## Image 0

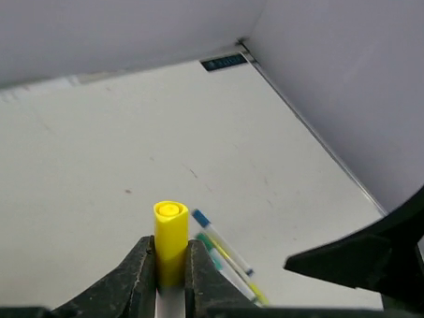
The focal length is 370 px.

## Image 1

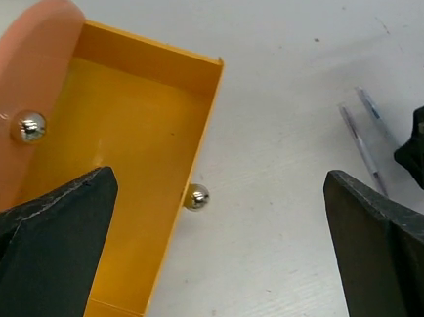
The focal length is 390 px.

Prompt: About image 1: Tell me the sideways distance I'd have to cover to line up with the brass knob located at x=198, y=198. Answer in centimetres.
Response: left: 2.3

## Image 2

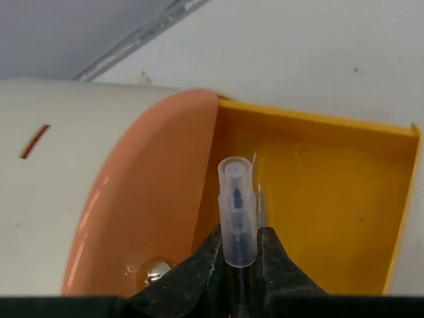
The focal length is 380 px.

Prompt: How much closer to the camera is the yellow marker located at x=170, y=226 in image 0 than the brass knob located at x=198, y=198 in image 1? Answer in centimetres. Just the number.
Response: 18.9

